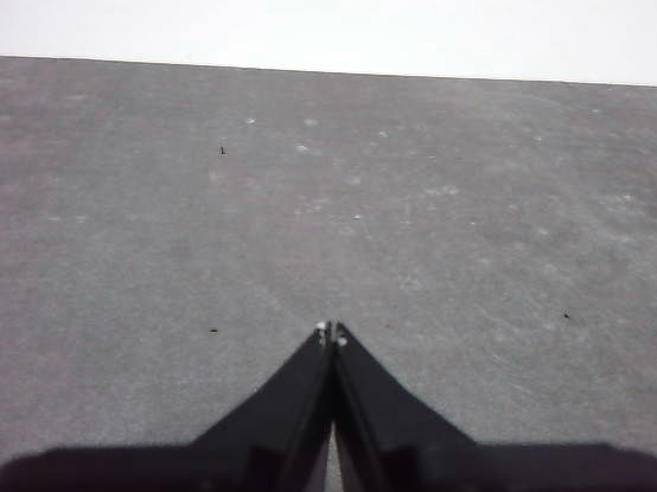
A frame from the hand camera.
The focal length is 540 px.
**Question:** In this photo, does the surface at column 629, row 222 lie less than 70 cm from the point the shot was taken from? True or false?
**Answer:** true

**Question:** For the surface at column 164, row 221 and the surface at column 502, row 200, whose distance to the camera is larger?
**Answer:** the surface at column 502, row 200

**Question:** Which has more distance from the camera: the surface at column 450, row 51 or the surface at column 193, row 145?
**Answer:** the surface at column 450, row 51

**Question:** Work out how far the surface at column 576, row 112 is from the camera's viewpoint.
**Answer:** 72.2 cm

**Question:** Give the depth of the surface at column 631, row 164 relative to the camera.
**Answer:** 58.4 cm

